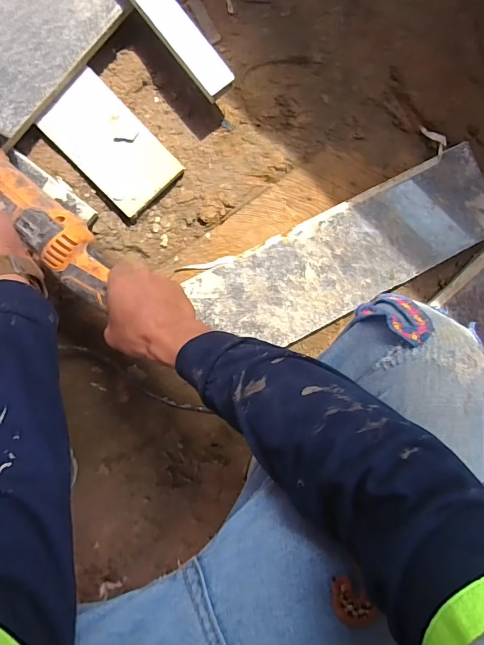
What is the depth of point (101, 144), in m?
0.508
